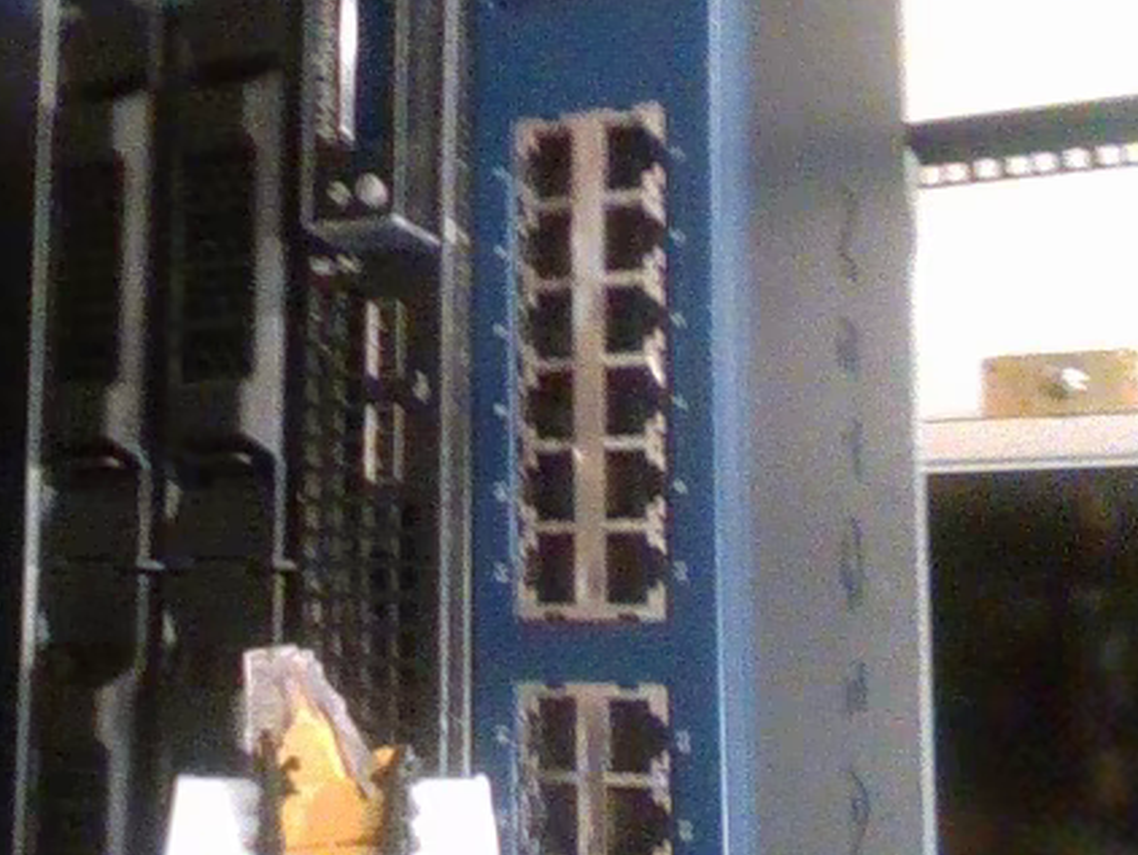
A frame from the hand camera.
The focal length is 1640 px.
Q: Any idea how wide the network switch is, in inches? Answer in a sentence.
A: Side to side, the width of the network switch is about 1.0 inches.
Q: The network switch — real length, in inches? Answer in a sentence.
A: The longest side of the network switch is approximately 3.5 inches.
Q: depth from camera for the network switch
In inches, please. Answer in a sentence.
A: The distance between the lens and the network switch is 10.9 inches.
